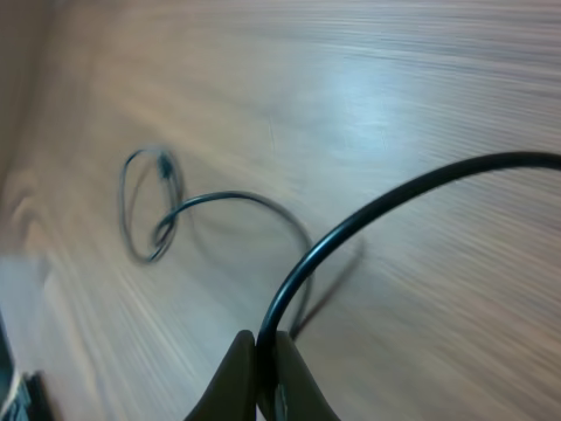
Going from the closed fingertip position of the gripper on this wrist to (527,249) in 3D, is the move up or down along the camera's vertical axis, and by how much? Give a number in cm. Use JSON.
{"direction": "up", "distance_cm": 1.9}

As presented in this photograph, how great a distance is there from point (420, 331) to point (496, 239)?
0.174ft

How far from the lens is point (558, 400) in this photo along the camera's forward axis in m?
0.143

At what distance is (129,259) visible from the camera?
35.4 centimetres

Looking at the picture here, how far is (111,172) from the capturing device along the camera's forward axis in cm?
40.1

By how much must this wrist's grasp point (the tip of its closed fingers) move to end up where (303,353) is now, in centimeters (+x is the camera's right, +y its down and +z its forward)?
(1.7, 4.7, 12.1)

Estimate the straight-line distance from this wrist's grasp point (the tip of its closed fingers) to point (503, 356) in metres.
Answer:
0.114

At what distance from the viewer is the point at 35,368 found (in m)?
0.475

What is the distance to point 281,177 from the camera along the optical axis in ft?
0.801

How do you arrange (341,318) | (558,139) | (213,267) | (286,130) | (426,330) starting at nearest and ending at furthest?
(558,139)
(426,330)
(341,318)
(286,130)
(213,267)

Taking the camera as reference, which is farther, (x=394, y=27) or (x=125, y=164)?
(x=125, y=164)

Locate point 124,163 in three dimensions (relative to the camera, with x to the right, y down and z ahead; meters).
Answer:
(-0.161, -0.049, 0.384)

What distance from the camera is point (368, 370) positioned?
190 millimetres

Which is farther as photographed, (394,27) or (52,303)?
(52,303)

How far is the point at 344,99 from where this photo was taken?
0.723 feet

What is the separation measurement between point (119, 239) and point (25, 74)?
0.496 metres

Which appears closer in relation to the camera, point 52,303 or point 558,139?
point 558,139

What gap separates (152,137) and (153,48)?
9.7 cm

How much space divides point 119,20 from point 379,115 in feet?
1.245

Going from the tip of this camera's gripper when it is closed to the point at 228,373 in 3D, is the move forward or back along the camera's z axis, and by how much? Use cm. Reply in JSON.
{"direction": "back", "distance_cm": 2.6}

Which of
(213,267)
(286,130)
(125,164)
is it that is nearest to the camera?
(286,130)

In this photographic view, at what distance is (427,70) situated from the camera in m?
0.191

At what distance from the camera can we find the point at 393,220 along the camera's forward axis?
192 millimetres

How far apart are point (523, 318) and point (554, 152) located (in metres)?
0.067

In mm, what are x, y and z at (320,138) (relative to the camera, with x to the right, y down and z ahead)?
(24, -43, 227)

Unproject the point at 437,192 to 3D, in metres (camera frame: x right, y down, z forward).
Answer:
(0.074, -0.008, 0.181)

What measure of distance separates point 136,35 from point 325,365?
0.385m
